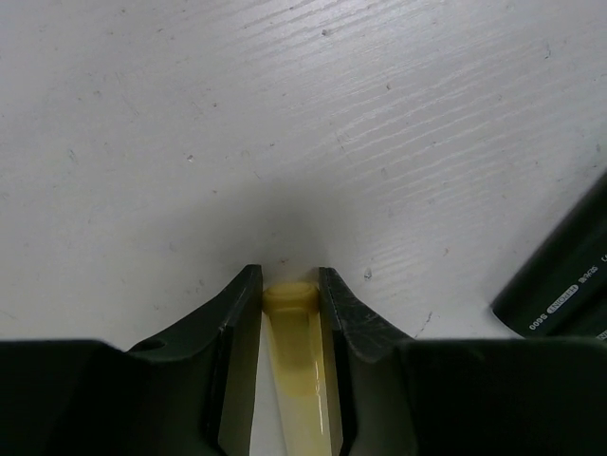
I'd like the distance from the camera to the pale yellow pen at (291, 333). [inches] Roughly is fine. around 5 inches
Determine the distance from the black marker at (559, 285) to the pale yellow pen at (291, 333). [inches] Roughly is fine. around 4 inches
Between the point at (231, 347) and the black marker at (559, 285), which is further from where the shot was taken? the black marker at (559, 285)
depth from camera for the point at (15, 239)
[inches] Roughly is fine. around 6 inches
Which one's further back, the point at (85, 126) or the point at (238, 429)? the point at (85, 126)
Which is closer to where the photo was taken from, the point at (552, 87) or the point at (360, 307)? the point at (360, 307)
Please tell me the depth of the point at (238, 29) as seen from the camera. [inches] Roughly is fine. around 5 inches
